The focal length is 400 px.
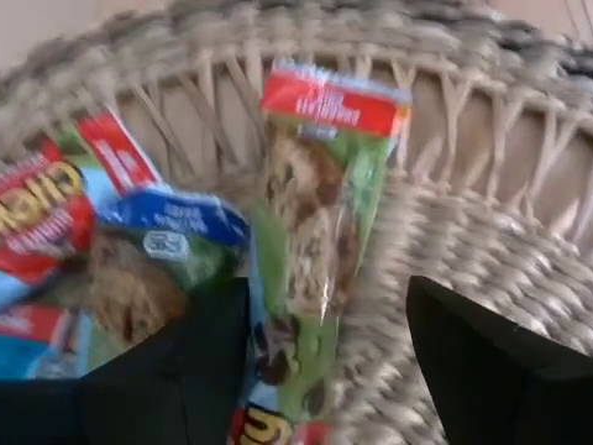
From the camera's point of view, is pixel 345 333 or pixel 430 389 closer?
pixel 430 389

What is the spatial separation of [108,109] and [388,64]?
0.309ft

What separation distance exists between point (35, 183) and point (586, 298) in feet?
0.518

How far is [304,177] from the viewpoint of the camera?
99mm

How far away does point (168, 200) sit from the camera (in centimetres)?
10.9

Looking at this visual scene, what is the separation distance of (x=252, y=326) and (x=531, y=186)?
9.5 centimetres

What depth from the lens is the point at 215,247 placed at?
10.9cm

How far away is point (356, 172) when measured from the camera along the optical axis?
0.101 meters

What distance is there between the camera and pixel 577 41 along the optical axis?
0.135m

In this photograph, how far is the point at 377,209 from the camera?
4.87 inches

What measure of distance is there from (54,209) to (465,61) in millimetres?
133

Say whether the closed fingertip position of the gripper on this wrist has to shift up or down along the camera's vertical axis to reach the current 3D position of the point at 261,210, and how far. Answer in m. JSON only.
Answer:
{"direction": "up", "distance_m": 0.022}

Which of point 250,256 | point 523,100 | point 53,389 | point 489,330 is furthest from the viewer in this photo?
point 523,100

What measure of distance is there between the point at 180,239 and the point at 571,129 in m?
0.124

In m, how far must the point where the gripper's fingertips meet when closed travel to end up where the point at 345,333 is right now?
0.017

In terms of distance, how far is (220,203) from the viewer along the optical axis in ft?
0.365

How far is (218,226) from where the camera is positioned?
0.360ft

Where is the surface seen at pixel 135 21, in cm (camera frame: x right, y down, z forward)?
(-5.8, -7.2, 14.1)

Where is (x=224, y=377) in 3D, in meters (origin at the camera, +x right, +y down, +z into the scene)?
(-0.014, 0.031, 0.078)

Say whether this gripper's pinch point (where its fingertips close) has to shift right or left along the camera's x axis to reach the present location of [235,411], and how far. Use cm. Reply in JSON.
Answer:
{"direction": "left", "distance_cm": 2.2}

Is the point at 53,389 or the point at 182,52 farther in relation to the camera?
the point at 182,52

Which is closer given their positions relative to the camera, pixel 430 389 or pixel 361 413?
pixel 430 389

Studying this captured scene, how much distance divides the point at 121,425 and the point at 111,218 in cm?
7.6

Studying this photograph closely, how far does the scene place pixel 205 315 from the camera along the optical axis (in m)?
0.079

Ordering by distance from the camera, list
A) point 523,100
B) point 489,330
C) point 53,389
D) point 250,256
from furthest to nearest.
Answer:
point 523,100 > point 250,256 > point 489,330 > point 53,389

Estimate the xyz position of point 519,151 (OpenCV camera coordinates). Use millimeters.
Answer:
(70, -22, 126)

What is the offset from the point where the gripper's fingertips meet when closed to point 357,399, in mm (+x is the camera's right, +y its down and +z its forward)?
(9, 31, 4)
